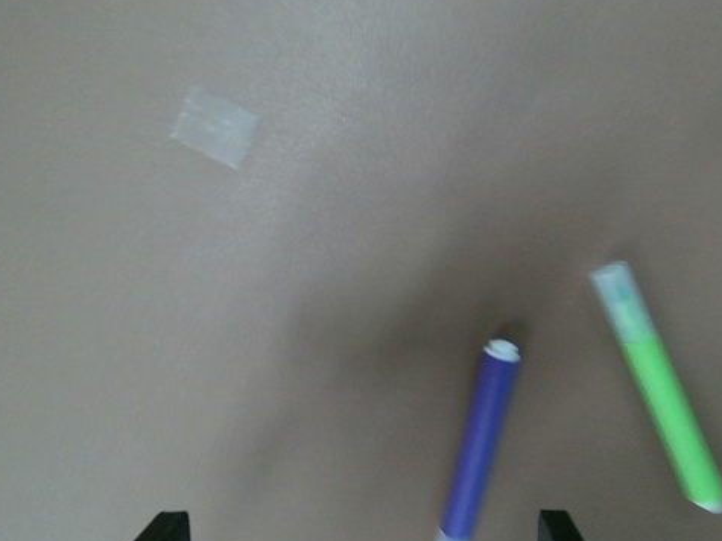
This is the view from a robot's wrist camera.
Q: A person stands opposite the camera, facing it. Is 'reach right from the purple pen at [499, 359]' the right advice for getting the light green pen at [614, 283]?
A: no
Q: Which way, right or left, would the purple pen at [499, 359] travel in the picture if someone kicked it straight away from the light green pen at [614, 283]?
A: left
